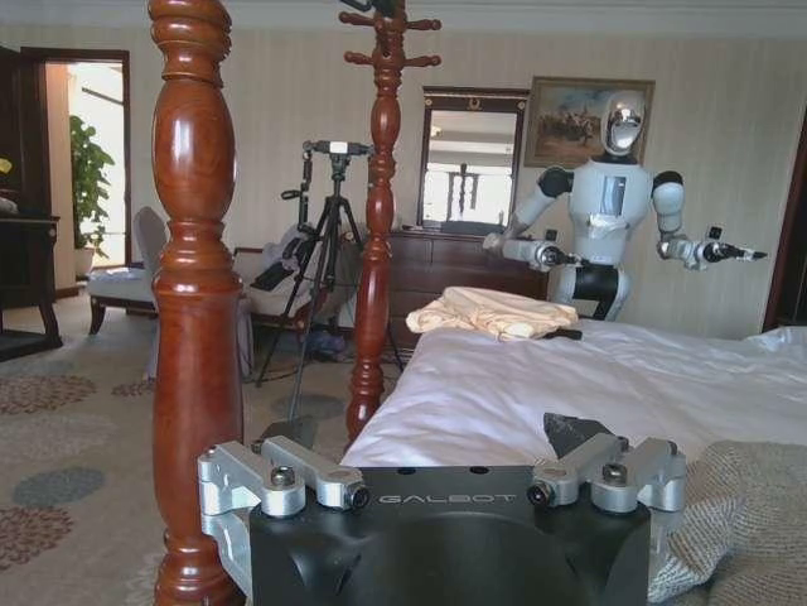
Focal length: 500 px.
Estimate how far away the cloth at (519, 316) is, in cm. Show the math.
Actual size ≈ 46.8 cm
Endpoints: (422, 308), (575, 321)
Apparent size = √((575 - 422)² + (321 - 308)²) = 154 px
Distance from the camera = focal length × actual size / apparent size = 500 × 46.8 / 154 = 151.9 cm
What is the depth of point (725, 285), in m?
3.49
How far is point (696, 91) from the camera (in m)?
3.34
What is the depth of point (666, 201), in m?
1.83
